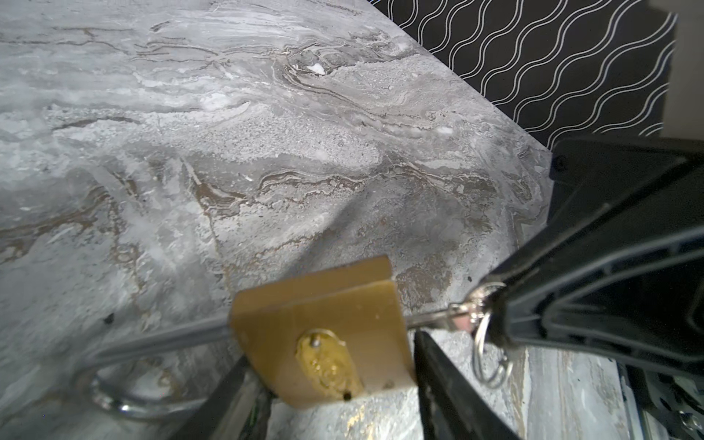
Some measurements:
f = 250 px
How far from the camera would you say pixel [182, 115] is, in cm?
Depth: 17.8 centimetres.
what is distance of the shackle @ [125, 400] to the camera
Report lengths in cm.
Close to 9.8 centimetres.
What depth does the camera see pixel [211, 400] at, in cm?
The depth is 6.3 centimetres.
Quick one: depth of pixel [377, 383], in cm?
Somewhere near 7.5 centimetres.
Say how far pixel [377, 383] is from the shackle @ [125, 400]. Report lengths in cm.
roughly 10.2 centimetres
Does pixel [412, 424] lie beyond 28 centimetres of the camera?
no
